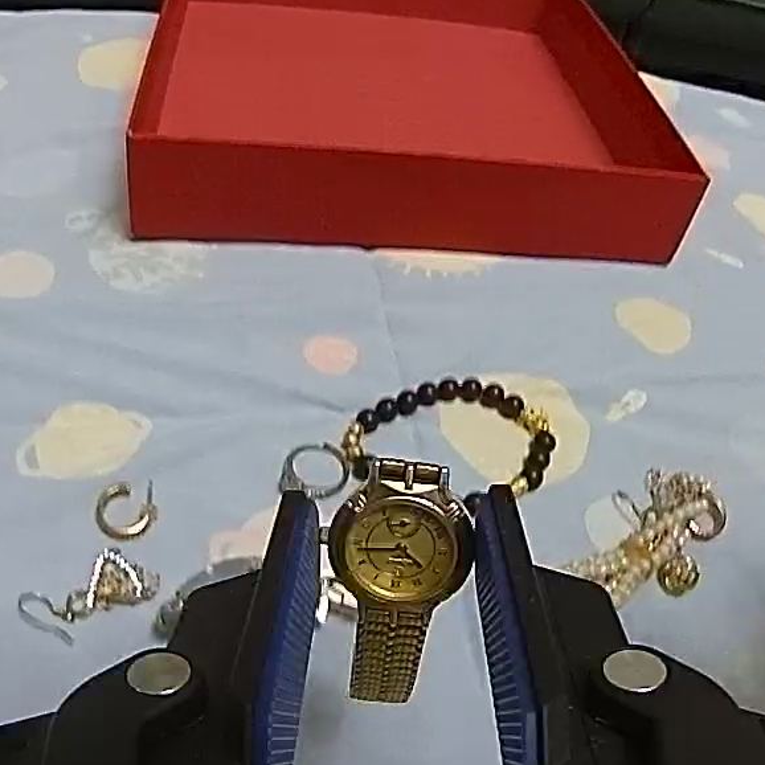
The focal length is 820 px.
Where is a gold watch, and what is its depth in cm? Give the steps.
Location: (403, 534)
Edges: (340, 580), (465, 580)
Span in the image = 465 − 340 = 125 px
Actual span ≈ 1.8 cm
Depth = focal length × actual span ÷ span in the image = 820 × 1.8 ÷ 125 = 11.8 cm
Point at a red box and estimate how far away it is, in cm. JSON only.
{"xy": [330, 91], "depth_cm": 41.7}
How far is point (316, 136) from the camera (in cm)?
38.3
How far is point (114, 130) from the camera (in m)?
0.36
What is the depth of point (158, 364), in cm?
27.1
